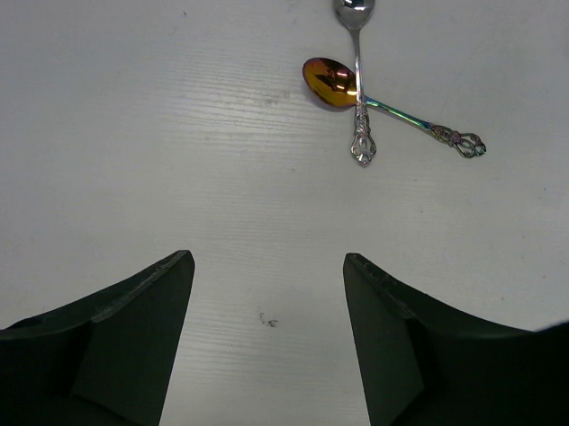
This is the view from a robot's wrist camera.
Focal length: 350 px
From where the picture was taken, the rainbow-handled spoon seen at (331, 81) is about 274mm away.
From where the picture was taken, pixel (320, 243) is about 292mm away.
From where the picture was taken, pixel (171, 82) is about 290mm away.
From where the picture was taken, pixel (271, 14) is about 289mm away.
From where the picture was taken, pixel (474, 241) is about 293mm away.
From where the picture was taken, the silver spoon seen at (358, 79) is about 286mm away.
